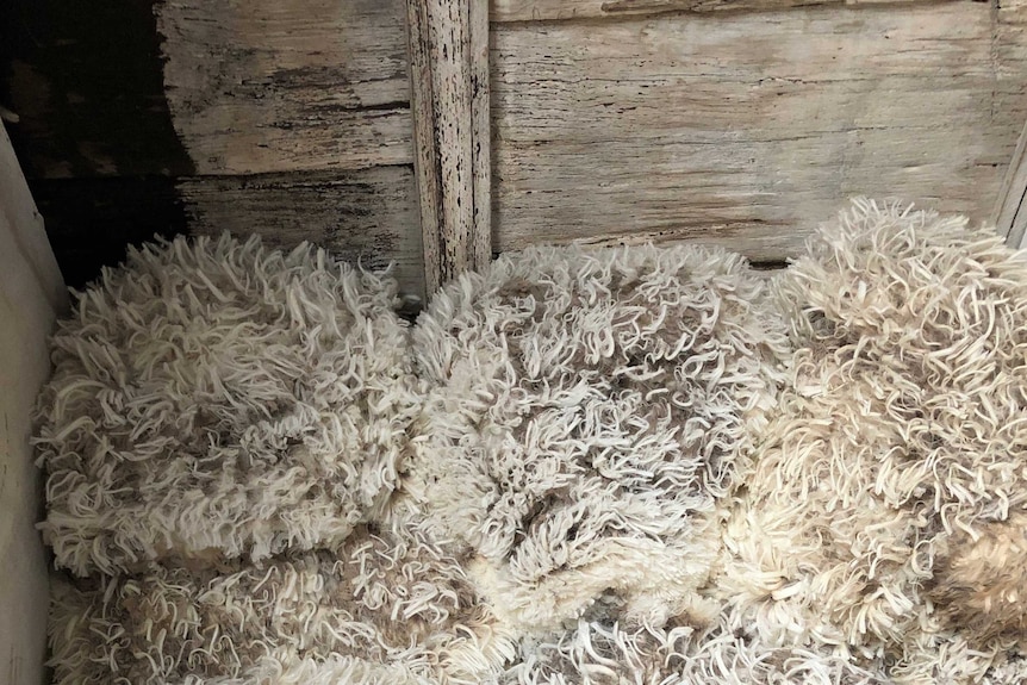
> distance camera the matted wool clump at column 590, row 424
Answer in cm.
122.4 centimetres
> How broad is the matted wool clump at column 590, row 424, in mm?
460 millimetres
